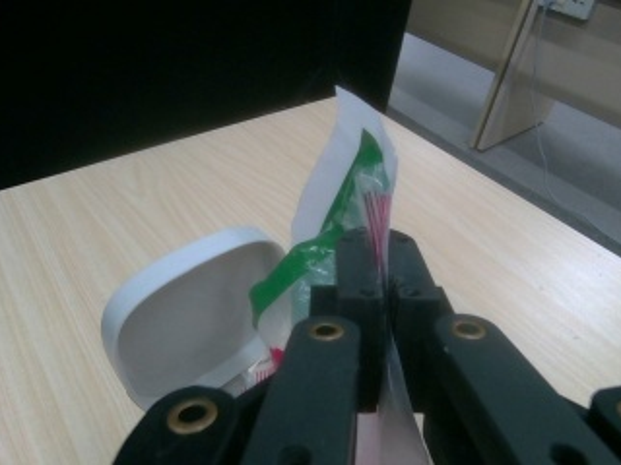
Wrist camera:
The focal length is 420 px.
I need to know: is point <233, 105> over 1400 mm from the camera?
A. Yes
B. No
B.
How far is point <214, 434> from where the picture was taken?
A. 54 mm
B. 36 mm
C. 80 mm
A.
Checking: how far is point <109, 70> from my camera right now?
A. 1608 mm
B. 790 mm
B.
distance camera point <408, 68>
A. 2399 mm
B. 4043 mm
A.
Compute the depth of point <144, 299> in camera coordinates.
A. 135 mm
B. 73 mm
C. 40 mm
A.
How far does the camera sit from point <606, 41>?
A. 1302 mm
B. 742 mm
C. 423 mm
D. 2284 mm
A.
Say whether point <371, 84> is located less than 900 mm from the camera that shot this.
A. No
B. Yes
A.
